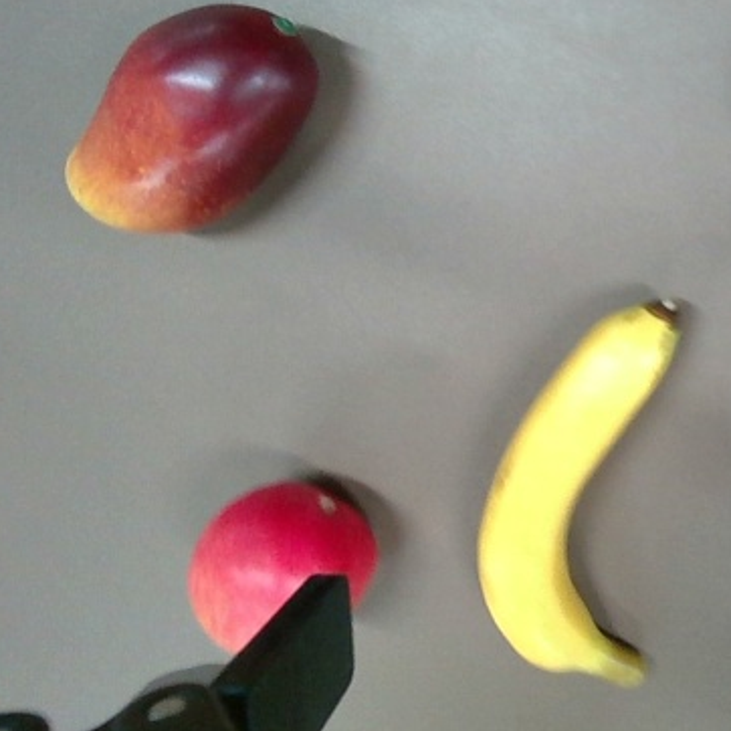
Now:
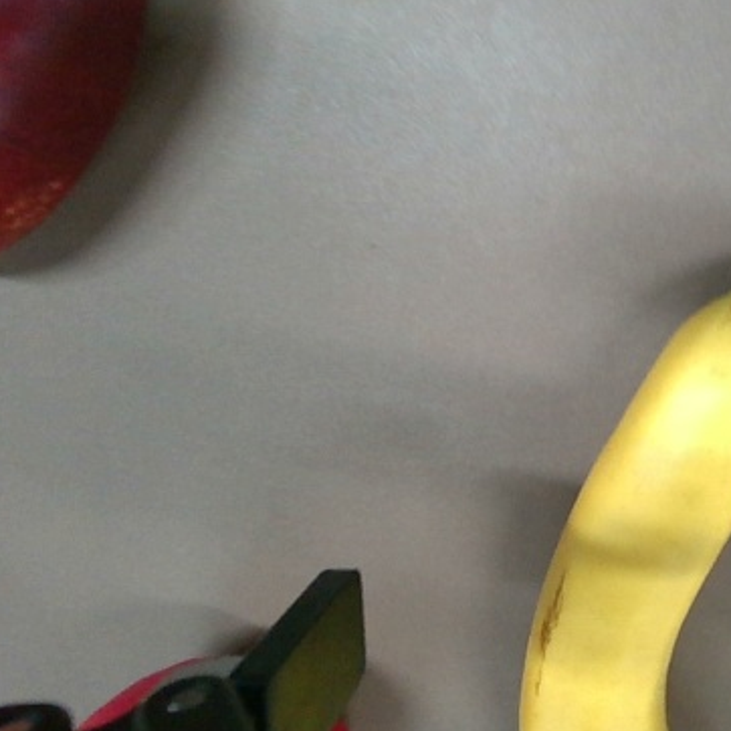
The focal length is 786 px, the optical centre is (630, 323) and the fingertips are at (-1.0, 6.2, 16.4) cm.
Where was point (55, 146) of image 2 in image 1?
[253, 174]
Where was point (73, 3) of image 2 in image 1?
[279, 101]
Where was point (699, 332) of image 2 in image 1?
[606, 329]
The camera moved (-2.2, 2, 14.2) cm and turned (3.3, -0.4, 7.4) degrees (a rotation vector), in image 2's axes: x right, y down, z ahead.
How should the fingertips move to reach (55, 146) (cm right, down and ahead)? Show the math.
In image 1: (253, 174)
Lens distortion: small
With the camera's turn undone = (253, 174) rotated by (-3.3, 0.4, -7.4) degrees = (250, 269)
Shift in x = 250 - 55 = 195 px
Pixels from centre = 250 - 630 = -380 px
Depth = (focal length * move right - pixels from centre * move ahead) / shift = (786 * (-2.2) - (-380) * 14.2) / 195 = (-1729.2 - (-5396)) / 195 = 3666.8 / 195 = 18.8 cm
Right of the camera ~ -13.9 cm
Down from the camera ~ -4.3 cm
From the fingertips = (right, down, depth) - fingertips = (-13.9, -4.3, 18.8) - (-1.0, 6.2, 16.4) = (-12.9, -10.5, 2.4) cm
Between the fingers? no
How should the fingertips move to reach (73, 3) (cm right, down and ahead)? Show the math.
In image 1: (279, 101)
Lens distortion: small
With the camera's turn undone = (279, 101) rotated by (-3.3, 0.4, -7.4) degrees = (268, 195)
Shift in x = 268 - 73 = 195 px
Pixels from centre = 268 - 630 = -362 px
Depth = (focal length * move right - pixels from centre * move ahead) / shift = (786 * (-2.2) - (-362) * 14.2) / 195 = (-1729.2 - (-5140.4)) / 195 = 3411.2 / 195 = 17.5 cm
Right of the camera ~ -12.6 cm
Down from the camera ~ -7.2 cm
From the fingertips = (right, down, depth) - fingertips = (-12.6, -7.2, 17.5) - (-1.0, 6.2, 16.4) = (-11.6, -13.4, 1.1) cm
Between the fingers? no
